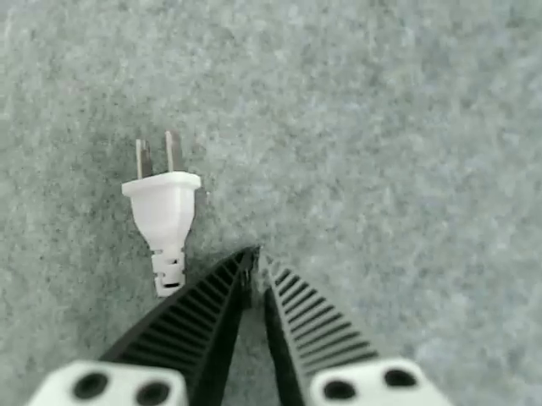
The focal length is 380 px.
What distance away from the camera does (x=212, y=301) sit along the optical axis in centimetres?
10.3

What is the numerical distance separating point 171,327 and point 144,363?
1.1cm

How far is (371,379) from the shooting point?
2.93 inches

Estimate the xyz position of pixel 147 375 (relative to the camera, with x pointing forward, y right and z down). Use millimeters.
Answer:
(73, -23, 33)

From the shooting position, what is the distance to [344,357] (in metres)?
0.082

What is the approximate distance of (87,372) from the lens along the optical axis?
2.90 inches

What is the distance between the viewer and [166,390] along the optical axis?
72 mm

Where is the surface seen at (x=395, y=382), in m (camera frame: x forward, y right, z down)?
(0.077, 0.025, 0.036)

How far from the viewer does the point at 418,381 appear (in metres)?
0.074

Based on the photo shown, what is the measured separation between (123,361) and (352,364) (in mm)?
48

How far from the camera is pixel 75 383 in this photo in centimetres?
7.1

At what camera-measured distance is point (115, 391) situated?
0.070 meters

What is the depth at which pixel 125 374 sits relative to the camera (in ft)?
0.240

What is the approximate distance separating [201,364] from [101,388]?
0.020m

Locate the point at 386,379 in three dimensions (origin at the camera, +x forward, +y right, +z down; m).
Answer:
(0.076, 0.023, 0.035)
